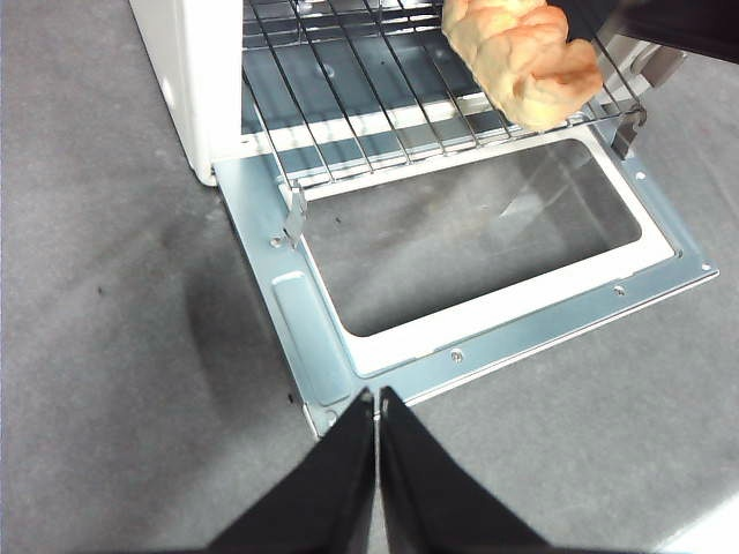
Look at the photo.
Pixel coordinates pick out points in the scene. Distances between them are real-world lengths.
d(the spot at pixel [386, 398], the spot at pixel [329, 35]) - 35.1 cm
d(the spot at pixel [379, 509], the spot at pixel [283, 347]) - 9.9 cm
d(the spot at pixel [281, 391], the spot at pixel [586, 420]) - 18.7 cm
the spot at pixel [386, 398] depth from viewpoint - 12.2 cm
lens-to-spot at pixel [379, 509] distance - 27.2 cm
farthest of the spot at pixel [283, 347] and the spot at pixel [329, 35] - The spot at pixel [329, 35]
